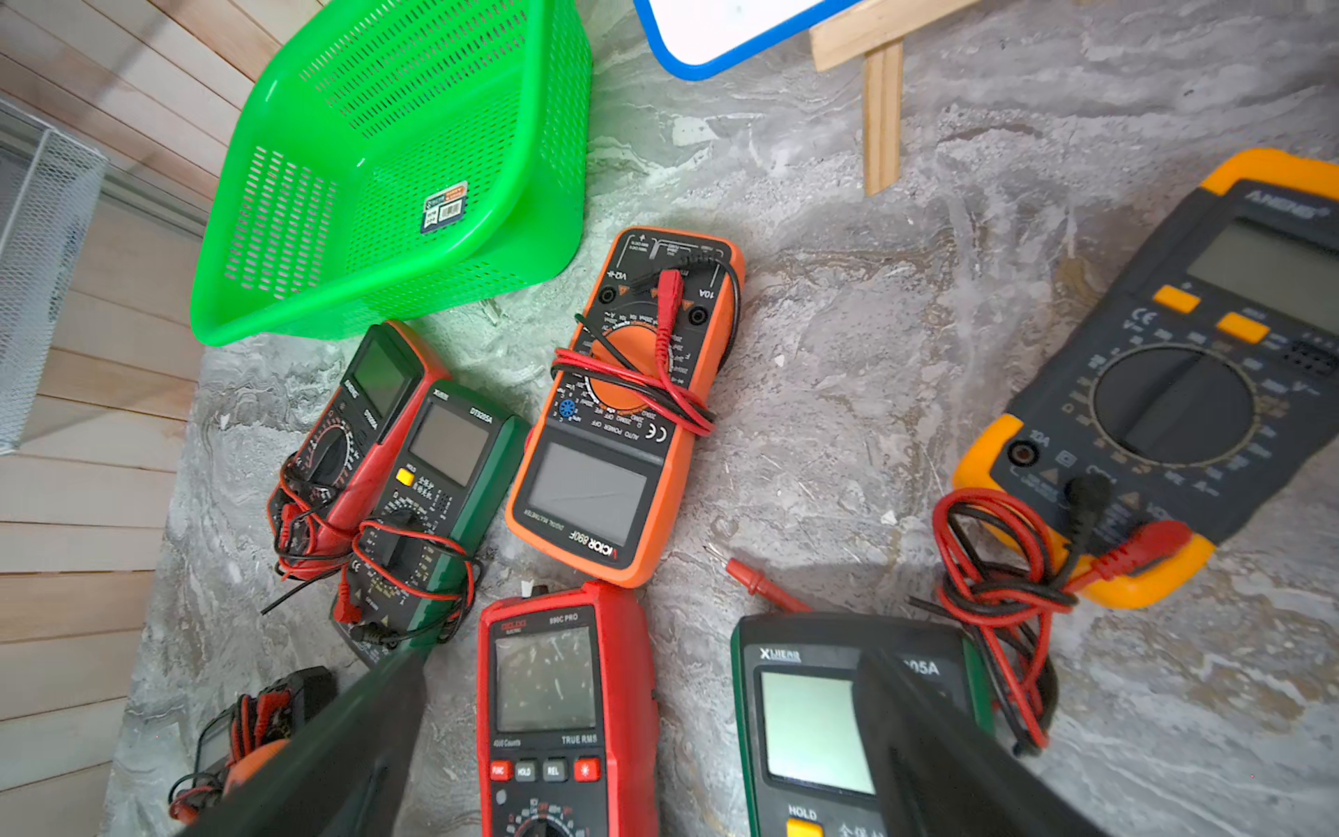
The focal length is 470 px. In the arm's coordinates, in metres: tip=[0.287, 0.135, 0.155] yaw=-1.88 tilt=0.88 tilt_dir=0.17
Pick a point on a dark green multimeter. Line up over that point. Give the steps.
Dark green multimeter: at (796, 716)
Where the gripper would land: (779, 622)
Offset right in the image ≈ 0.003 m
Offset up in the image ≈ -0.032 m
Image right, in the arm's axes = (cos(yaw), sin(yaw)) = (cos(-1.88), sin(-1.88)) = (-0.304, -0.953)
Image up, in the arm's axes = (-sin(yaw), cos(yaw)) = (0.953, -0.304)
Move = offset right * image right + offset up * image up = 0.003 * (-0.304, -0.953) + (-0.032) * (0.953, -0.304) = (-0.031, 0.007) m
Goal = tip + move = (0.287, 0.135) + (-0.031, 0.007) = (0.256, 0.142) m
Distance to move = sqrt((-0.031)^2 + 0.007^2) = 0.032 m
Lined up before moving (within 0.02 m)? 0.032 >= 0.02, so no
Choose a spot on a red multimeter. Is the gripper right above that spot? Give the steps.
Red multimeter: at (566, 695)
Where the gripper would land: (779, 622)
Offset right in the image ≈ -0.092 m
Offset up in the image ≈ -0.033 m
Image right, in the arm's axes = (cos(yaw), sin(yaw)) = (cos(-1.88), sin(-1.88)) = (-0.304, -0.953)
Image up, in the arm's axes = (-sin(yaw), cos(yaw)) = (0.953, -0.304)
Move = offset right * image right + offset up * image up = -0.092 * (-0.304, -0.953) + (-0.033) * (0.953, -0.304) = (-0.003, 0.098) m
Goal = tip + move = (0.287, 0.135) + (-0.003, 0.098) = (0.284, 0.233) m
Distance to move = sqrt((-0.003)^2 + 0.098^2) = 0.098 m
Lined up (within 0.02 m)? 0.098 >= 0.02, so no
